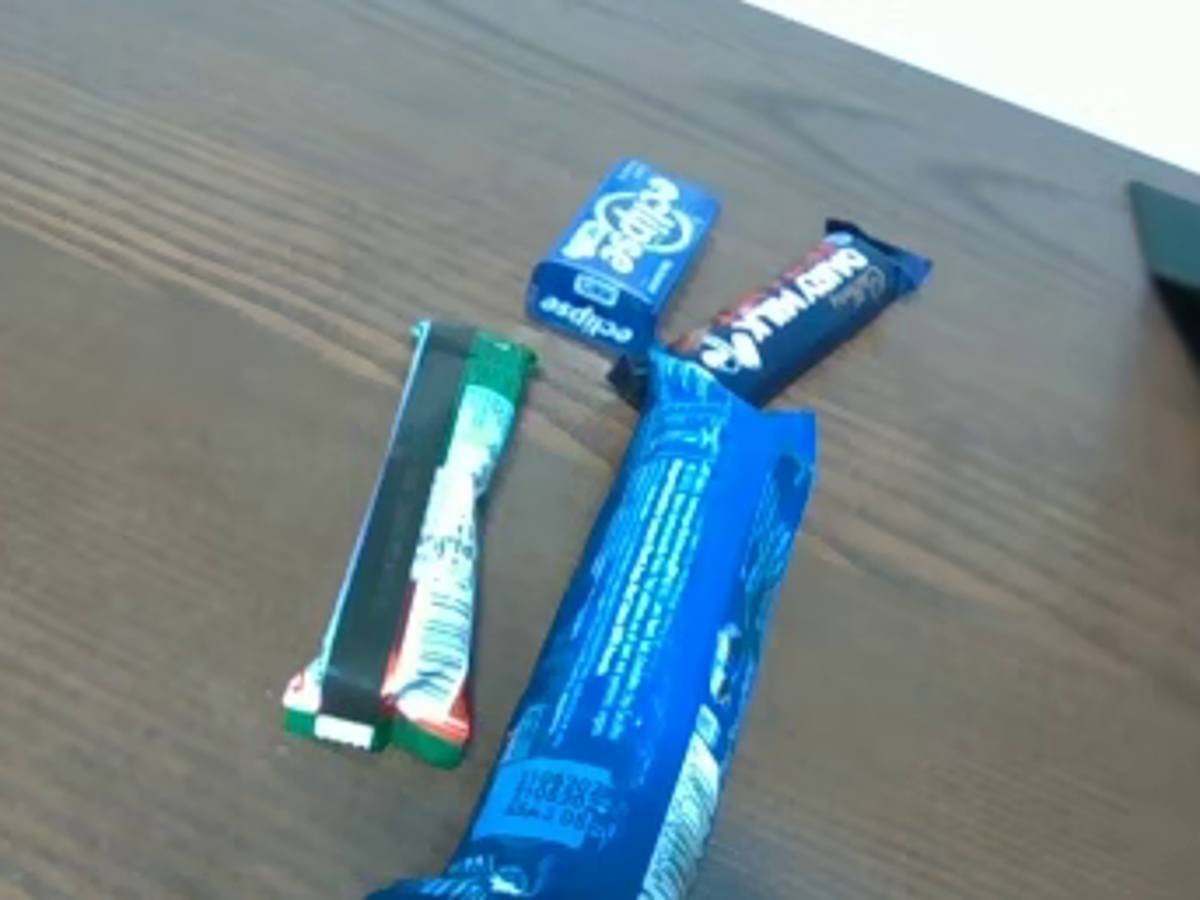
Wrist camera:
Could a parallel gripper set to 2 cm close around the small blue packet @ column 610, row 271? no
